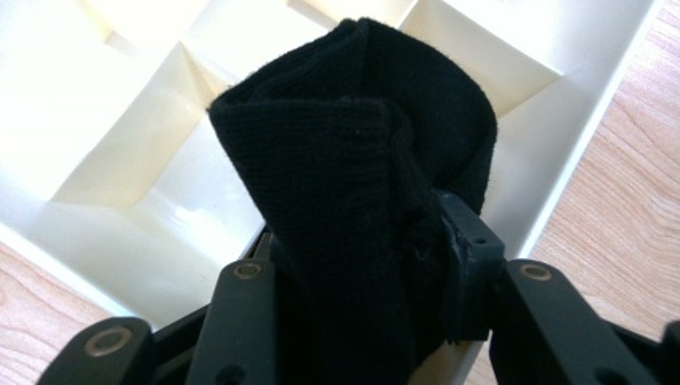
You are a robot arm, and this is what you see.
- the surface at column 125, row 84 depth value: 0.16m.
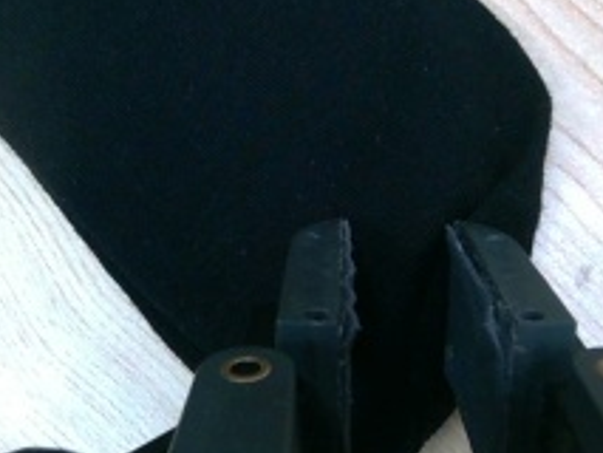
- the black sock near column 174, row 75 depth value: 0.11m.
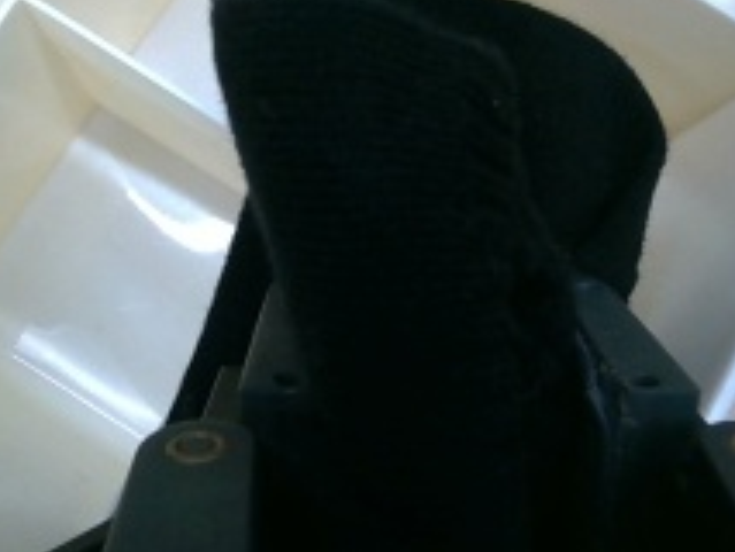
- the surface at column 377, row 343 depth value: 0.06m.
